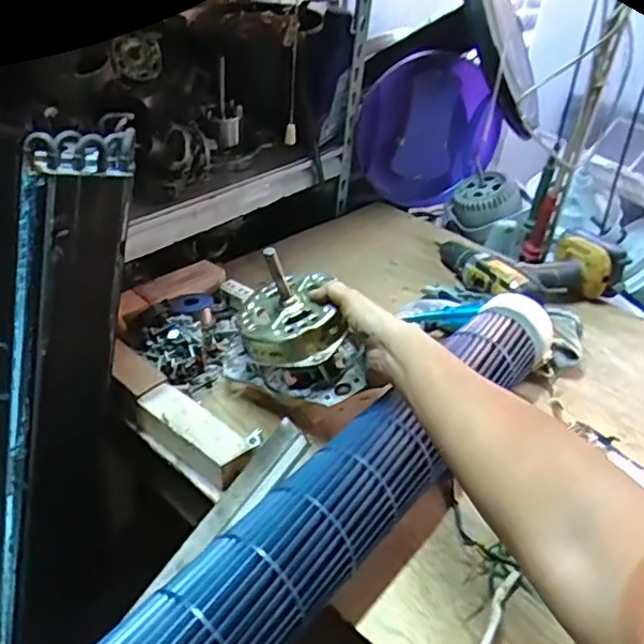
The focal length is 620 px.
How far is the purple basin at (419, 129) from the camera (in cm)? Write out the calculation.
Edges: (429, 49), (429, 206)
Physical size ~ 27.2 cm
Size in the image = 206 - 49 = 157 px
Distance = focal length * physical size / size in the image = 620 * 27.2 / 157 = 107.4 cm
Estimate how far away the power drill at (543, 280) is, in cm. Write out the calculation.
Edges: (440, 261), (627, 261)
Physical size ~ 26.9 cm
Size in the image = 627 - 440 = 187 px
Distance = focal length * physical size / size in the image = 620 * 26.9 / 187 = 89.2 cm
